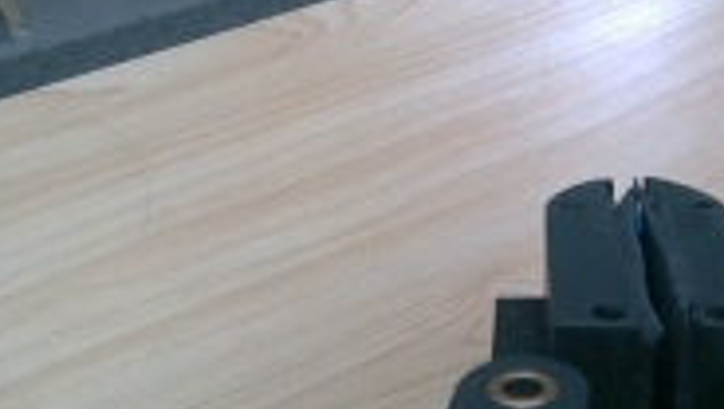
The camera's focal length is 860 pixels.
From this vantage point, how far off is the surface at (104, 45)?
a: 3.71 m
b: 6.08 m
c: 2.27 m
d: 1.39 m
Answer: d
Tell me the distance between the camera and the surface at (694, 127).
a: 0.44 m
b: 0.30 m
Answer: b
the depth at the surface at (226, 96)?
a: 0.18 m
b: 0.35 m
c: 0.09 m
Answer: b
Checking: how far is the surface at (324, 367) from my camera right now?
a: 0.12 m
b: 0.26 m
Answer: b
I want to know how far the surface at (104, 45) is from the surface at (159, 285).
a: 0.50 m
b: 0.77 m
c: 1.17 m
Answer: c
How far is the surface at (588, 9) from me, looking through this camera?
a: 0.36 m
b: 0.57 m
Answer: a
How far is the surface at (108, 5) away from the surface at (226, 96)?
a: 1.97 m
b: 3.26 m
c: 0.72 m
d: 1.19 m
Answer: d
